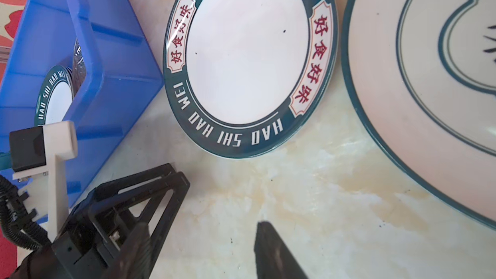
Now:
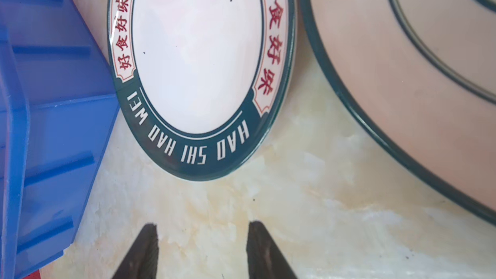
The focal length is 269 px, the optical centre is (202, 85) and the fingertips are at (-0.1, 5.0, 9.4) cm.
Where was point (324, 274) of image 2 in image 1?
[318, 237]
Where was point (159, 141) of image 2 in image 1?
[198, 125]
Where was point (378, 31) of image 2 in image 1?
[389, 76]
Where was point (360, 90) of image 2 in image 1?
[371, 110]
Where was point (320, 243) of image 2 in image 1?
[319, 214]
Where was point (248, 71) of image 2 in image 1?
[288, 84]
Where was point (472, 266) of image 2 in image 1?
[420, 232]
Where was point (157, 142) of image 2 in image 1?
[196, 125]
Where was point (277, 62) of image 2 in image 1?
[315, 82]
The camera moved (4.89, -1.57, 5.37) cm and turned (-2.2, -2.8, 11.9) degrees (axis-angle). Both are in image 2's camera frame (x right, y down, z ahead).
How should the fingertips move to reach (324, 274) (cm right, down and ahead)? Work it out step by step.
Same point in image 1: (318, 237)
Lens distortion: small
Corrected for the turn = (318, 237) rotated by (2.2, 2.8, -11.9) degrees = (360, 199)
Shift in y = 199 − 274 = -75 px
Pixels from centre = 199 − 85 = 114 px
Depth = (focal length × move down − pixels from centre × move ahead) ÷ shift = (269 × (-1.57) − 114 × 5.37) ÷ (-75) = (-422.33 − 612.18) ÷ (-75) = -1034.51 ÷ (-75) = 13.8 cm
Right of the camera ≈ 6.2 cm
Down from the camera ≈ 9.1 cm
Offset = (right, down, depth) − fingertips = (6.2, 9.1, 13.8) − (-0.1, 5.0, 9.4) = (6.3, 4.1, 4.4) cm
Would closing now pinch that exact spot? no
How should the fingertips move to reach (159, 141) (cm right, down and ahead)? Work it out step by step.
Same point in image 1: (198, 125)
Lens distortion: small
Corrected for the turn = (198, 125) rotated by (2.2, 2.8, -11.9) degrees = (218, 113)
Shift in x = 218 − 159 = 59 px
Pixels from centre = 218 − 202 = 16 px
Depth = (focal length × move right − pixels from centre × move ahead) ÷ shift = (269 × 4.89 − 16 × 5.37) ÷ 59 = (1315.41 − 85.92) ÷ 59 = 1229.49 ÷ 59 = 20.8 cm
Right of the camera ≈ -3.3 cm
Down from the camera ≈ 4.1 cm
Offset = (right, down, depth) − fingertips = (-3.3, 4.1, 20.8) − (-0.1, 5.0, 9.4) = (-3.2, -0.9, 11.4) cm
Would closing now pinch that exact spot? no
